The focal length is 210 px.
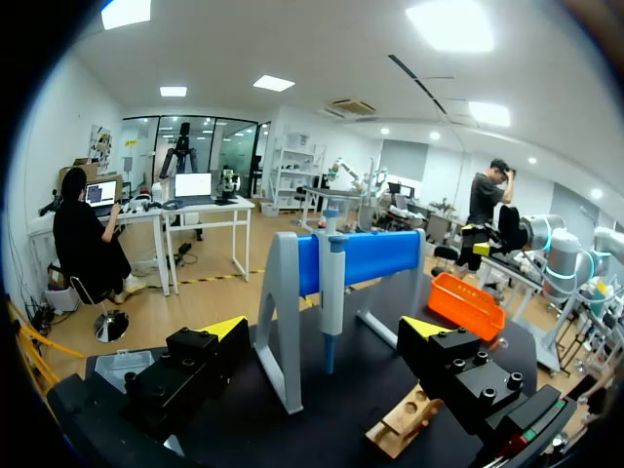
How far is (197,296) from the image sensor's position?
1517 mm

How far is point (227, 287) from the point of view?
1.756 metres

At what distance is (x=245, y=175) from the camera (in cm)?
543.3

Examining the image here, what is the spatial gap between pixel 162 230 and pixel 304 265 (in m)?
1.714

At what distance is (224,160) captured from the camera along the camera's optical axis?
16.069 ft

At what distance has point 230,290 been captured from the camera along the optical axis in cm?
173.2

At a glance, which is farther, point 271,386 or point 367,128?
point 367,128

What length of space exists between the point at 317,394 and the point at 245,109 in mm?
6080

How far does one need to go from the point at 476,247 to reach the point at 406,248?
210mm

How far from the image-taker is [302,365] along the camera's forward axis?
1.155 feet

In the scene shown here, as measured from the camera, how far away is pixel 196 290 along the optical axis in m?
1.591

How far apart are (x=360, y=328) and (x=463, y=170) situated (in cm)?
544.8

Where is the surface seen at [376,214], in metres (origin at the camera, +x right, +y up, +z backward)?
(0.898, 0.480, -3.312)

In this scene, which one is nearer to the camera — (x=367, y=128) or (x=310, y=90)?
(x=310, y=90)

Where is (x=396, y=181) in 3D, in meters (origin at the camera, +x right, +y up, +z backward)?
(2.235, 1.882, -5.788)

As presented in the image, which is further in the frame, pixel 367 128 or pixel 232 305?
pixel 367 128

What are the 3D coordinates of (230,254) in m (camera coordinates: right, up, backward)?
(-1.111, -0.131, -2.344)

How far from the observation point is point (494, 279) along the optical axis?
219.9cm

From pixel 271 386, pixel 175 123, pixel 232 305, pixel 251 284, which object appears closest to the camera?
pixel 271 386

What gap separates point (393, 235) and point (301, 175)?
16.076 feet

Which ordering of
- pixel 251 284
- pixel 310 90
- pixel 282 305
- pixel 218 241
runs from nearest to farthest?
1. pixel 282 305
2. pixel 251 284
3. pixel 218 241
4. pixel 310 90

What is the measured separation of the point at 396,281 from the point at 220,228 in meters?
3.102

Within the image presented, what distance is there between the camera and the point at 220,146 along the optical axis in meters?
4.688
